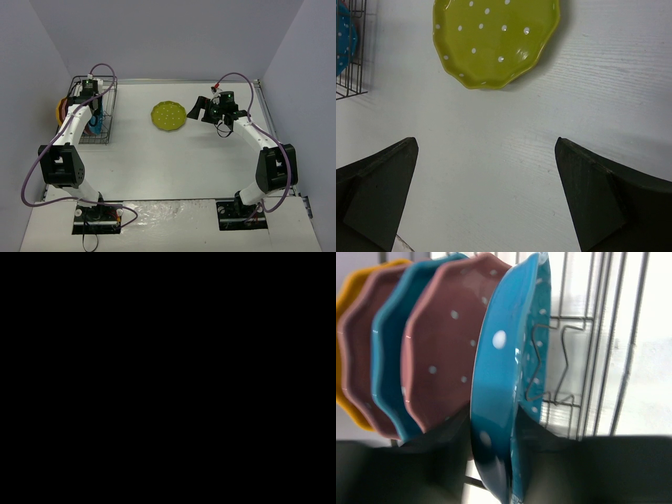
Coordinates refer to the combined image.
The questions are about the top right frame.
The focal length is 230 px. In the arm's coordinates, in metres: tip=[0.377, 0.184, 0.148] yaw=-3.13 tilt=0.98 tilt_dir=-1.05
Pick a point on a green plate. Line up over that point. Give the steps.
Green plate: at (495, 22)
Going straight down, the gripper lands at: (559, 123)
Gap right in the image ≈ -0.079 m
Gap up in the image ≈ 0.124 m
Image right, in the arm's axes = (cos(yaw), sin(yaw)) = (cos(-3.13), sin(-3.13)) = (-1.000, -0.012)
Image up, in the arm's axes = (-sin(yaw), cos(yaw)) = (0.012, -1.000)
Move = gap right * image right + gap up * image up = -0.079 * (-1.000, -0.012) + 0.124 * (0.012, -1.000) = (0.080, -0.123) m
Goal = tip + move = (0.377, 0.184) + (0.080, -0.123) = (0.457, 0.061) m
Length of the move = sqrt(0.080^2 + (-0.123)^2) = 0.147 m
Lined up before moving (within 0.02 m)? 0.147 >= 0.02, so no
